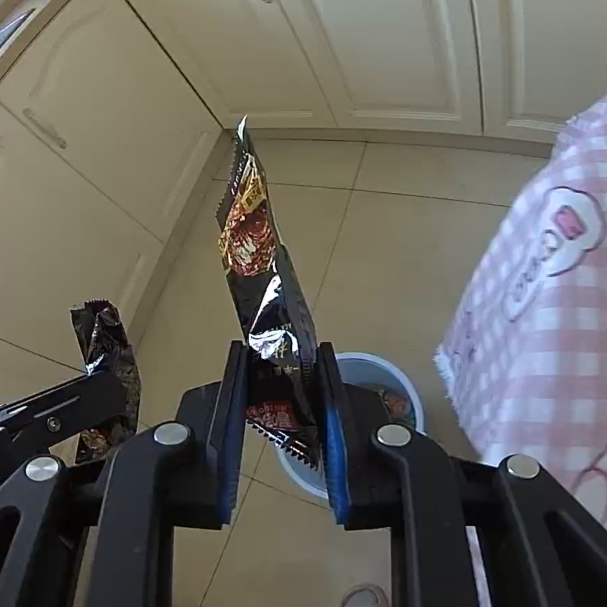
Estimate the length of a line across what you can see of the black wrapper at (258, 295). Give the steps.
Real span ≈ 2.2 cm
Edges: (233, 300), (301, 289)
Span in the image = sqrt((301 - 233)^2 + (300 - 289)^2) = 69 px
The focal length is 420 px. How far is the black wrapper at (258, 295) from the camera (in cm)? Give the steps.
Distance = focal length * real span / span in the image = 420 * 2.2 / 69 = 13.4 cm
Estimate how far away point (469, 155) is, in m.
1.04
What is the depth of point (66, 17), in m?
0.77
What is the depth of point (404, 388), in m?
0.61
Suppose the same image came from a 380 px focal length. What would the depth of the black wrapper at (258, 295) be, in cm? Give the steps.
Distance = focal length * real span / span in the image = 380 * 2.2 / 69 = 12.1 cm
